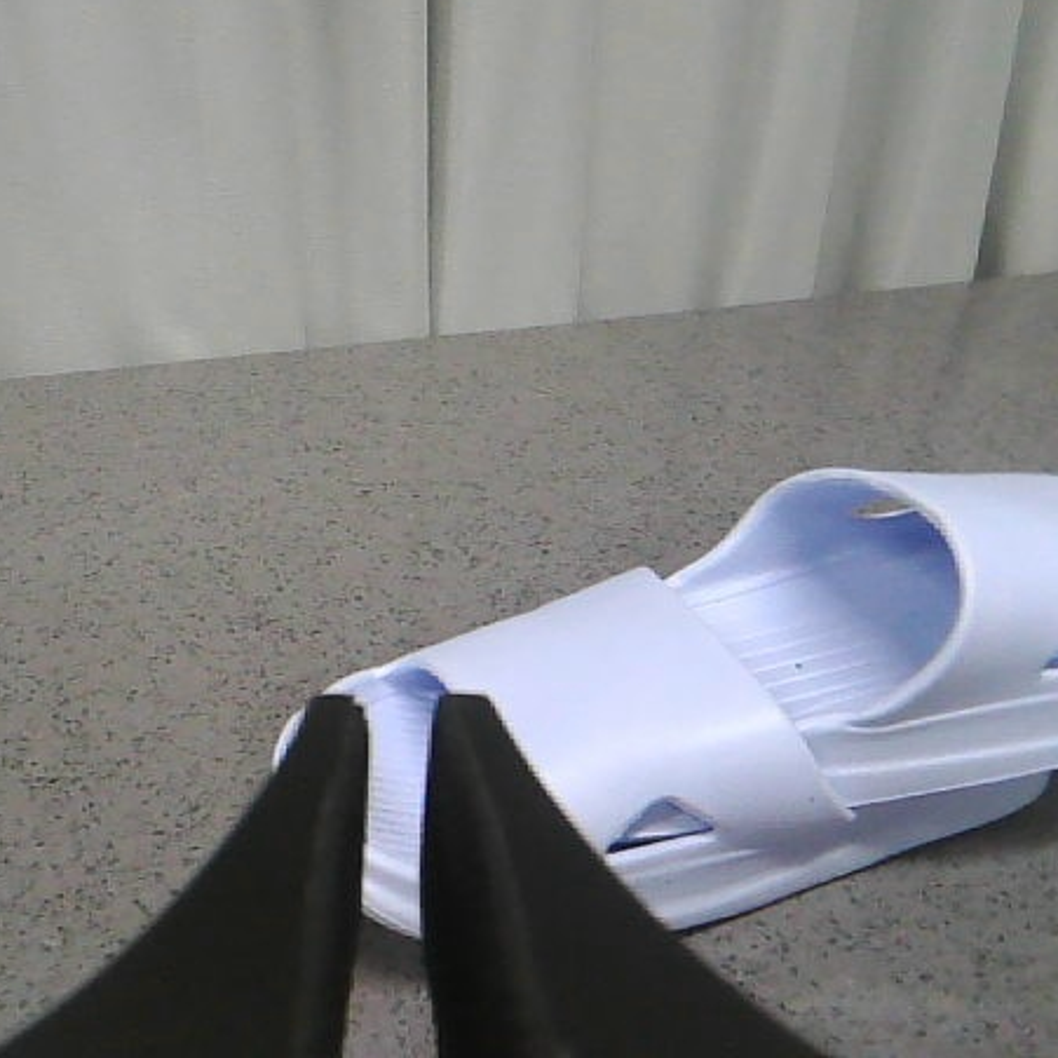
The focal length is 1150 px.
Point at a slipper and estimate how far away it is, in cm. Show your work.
Pixel: (857, 683)
Endpoints: (706, 556), (825, 880)
Span in pixels = sqrt((825 - 706)**2 + (880 - 556)**2) = 345 px
Actual span ~ 9.8 cm
Depth = focal length * actual span / span in pixels = 1150 * 9.8 / 345 = 32.7 cm
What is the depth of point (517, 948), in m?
0.072
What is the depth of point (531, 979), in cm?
6.8
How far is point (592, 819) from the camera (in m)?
0.282
